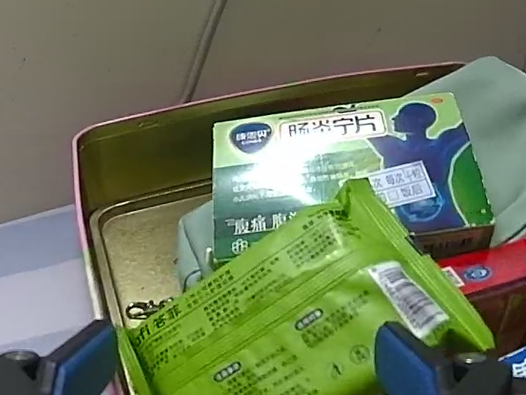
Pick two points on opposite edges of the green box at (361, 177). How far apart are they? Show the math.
Real size ≈ 12.3 cm
Edge pixels: (213, 182), (480, 174)
Size in pixels = √((480 - 213)² + (182 - 174)²) = 267 px
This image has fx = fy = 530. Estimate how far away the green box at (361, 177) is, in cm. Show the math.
Distance from the camera = focal length × real size / size in pixels = 530 × 12.3 / 267 = 24.4 cm
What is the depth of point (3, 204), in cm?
35.2
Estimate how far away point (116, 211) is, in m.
0.340
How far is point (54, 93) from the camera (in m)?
0.331
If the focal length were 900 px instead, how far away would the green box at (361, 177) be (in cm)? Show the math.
Distance from the camera = focal length × real size / size in pixels = 900 × 12.3 / 267 = 41.5 cm
